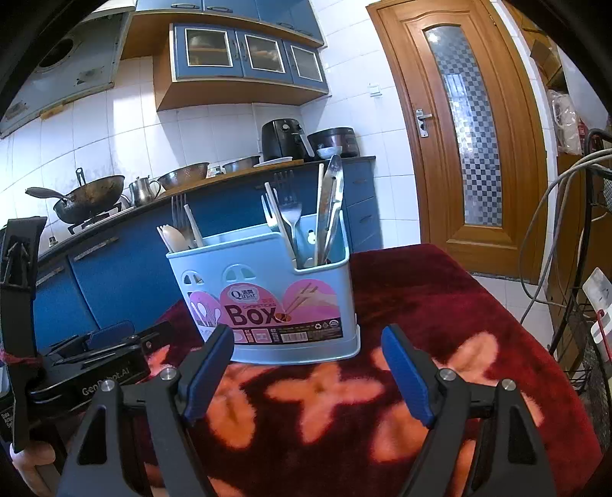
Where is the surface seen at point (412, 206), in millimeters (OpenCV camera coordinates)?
(695, -388, 1396)

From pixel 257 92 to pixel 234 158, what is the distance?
445mm

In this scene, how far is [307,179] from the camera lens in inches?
39.98

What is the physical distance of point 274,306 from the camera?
215 millimetres

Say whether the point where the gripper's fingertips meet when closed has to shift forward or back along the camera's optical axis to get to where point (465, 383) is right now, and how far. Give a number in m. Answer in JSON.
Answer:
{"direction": "back", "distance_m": 0.066}

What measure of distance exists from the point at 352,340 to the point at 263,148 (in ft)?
4.200

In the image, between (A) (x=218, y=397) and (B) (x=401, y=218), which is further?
(B) (x=401, y=218)

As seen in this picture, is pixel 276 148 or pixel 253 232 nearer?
pixel 253 232

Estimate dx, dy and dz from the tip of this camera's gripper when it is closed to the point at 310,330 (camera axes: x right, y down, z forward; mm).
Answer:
(3, 27, 95)

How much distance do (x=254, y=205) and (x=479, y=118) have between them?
1.314 metres

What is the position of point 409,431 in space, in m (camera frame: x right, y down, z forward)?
(0.075, 0.121, 0.128)

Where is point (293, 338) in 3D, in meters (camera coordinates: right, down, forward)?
(-0.013, 0.073, 0.229)

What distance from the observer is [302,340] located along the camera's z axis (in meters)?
0.230

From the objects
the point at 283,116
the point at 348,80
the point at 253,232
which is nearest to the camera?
the point at 253,232

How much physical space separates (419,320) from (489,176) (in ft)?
4.259

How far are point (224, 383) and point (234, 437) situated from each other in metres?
0.076

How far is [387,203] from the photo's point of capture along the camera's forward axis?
1506 mm

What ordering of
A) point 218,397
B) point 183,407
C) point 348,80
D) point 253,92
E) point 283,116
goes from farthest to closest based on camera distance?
point 283,116
point 348,80
point 253,92
point 218,397
point 183,407

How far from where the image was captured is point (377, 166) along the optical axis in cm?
143.5

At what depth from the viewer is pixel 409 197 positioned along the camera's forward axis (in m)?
1.381

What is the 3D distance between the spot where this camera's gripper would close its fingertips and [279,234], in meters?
0.091

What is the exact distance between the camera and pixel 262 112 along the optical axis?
1.347m

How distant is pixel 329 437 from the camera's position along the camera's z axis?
0.467ft

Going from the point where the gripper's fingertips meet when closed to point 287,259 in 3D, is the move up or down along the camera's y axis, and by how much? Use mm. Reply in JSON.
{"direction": "up", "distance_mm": 42}

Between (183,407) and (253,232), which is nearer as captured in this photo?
(183,407)

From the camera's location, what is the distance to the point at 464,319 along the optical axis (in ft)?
0.759

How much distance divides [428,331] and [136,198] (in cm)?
113.2
